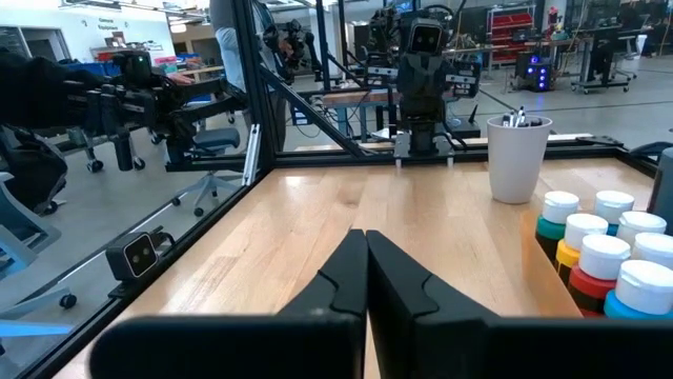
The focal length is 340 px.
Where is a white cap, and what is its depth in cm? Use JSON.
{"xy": [606, 251], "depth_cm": 23.3}
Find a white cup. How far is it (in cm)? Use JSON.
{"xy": [517, 143], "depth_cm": 48.4}
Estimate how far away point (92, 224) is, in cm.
267.7
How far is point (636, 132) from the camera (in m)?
3.419
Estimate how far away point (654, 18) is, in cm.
503.0
